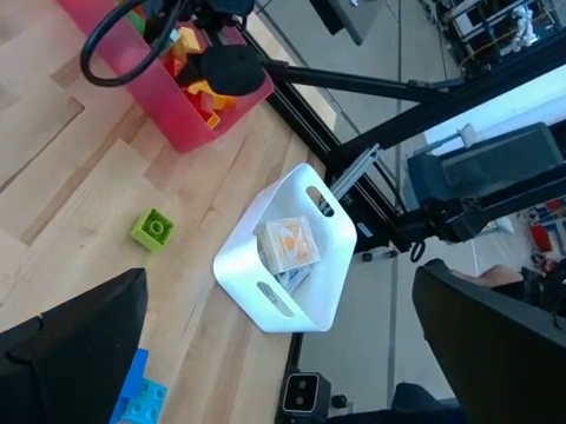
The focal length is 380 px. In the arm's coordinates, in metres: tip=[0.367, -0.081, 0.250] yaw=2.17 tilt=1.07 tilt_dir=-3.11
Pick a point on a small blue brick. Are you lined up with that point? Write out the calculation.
Small blue brick: pixel (144, 406)
Going straight down, the gripper lands at: (12, 361)
Offset right in the picture ≈ 0.100 m
Offset up in the picture ≈ -0.029 m
Picture right, in the arm's axes = (cos(yaw), sin(yaw)) = (cos(2.17), sin(2.17)) = (-0.564, 0.826)
Picture up, in the arm's axes = (-sin(yaw), cos(yaw)) = (-0.826, -0.564)
Move = offset right * picture right + offset up * picture up = 0.100 * (-0.564, 0.826) + (-0.029) * (-0.826, -0.564) = (-0.032, 0.099) m
New position = tip + move = (0.367, -0.081) + (-0.032, 0.099) = (0.335, 0.018) m
Length of the move = sqrt((-0.032)^2 + 0.099^2) = 0.104 m
Lined up (within 0.02 m)? 0.104 >= 0.02, so no
